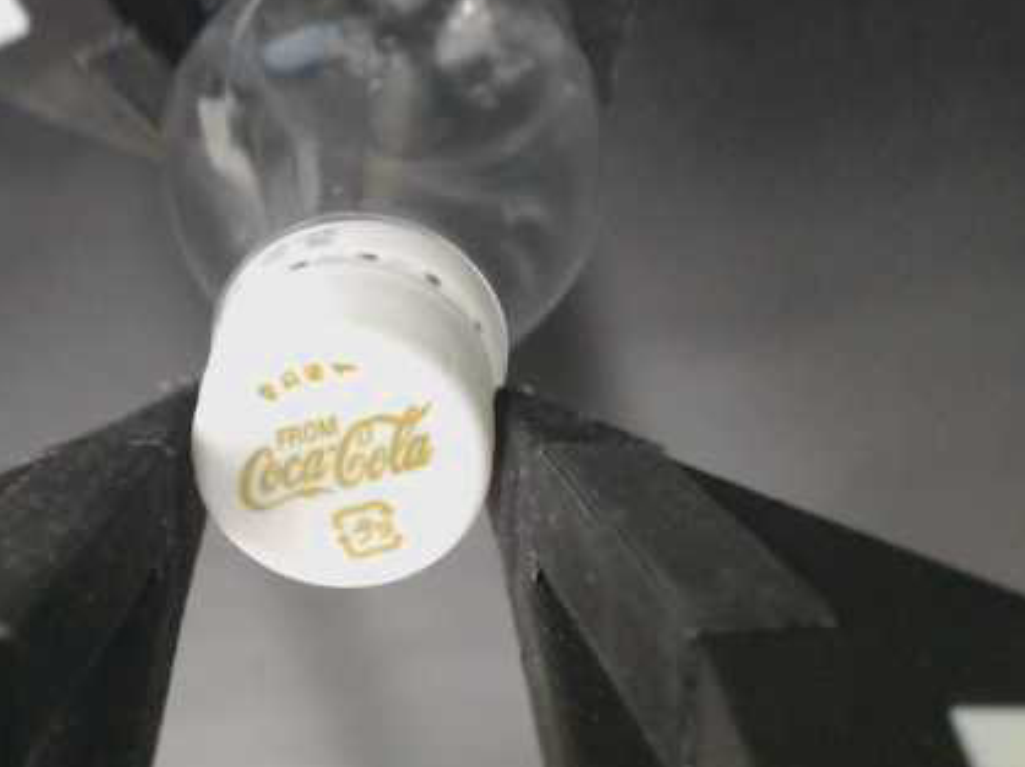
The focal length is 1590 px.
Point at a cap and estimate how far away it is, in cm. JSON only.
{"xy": [356, 363], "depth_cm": 15.6}
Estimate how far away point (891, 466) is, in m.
0.375
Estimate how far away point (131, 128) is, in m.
0.270
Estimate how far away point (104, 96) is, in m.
0.263
